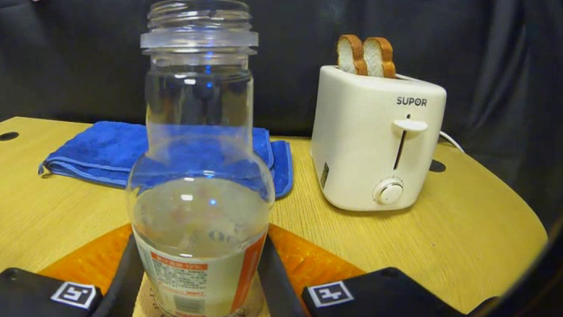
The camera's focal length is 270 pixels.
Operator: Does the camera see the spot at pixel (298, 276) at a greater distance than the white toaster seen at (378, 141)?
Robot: No.
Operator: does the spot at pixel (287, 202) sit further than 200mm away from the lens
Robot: Yes.
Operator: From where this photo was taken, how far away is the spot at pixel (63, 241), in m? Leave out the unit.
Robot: 0.173
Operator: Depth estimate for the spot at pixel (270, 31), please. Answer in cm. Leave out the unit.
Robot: 37.8
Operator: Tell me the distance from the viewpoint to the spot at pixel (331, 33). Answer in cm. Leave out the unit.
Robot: 38.9
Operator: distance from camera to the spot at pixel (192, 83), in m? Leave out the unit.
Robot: 0.070
